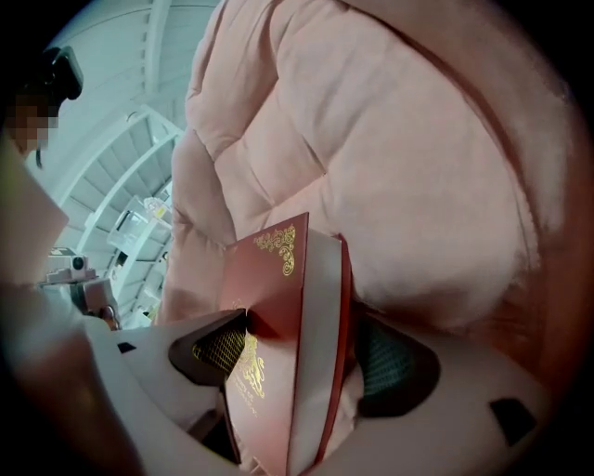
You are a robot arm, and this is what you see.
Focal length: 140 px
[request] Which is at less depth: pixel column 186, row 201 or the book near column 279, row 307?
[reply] book near column 279, row 307
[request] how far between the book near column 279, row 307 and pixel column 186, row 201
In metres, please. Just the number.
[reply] 0.348
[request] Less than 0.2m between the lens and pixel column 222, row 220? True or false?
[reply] false
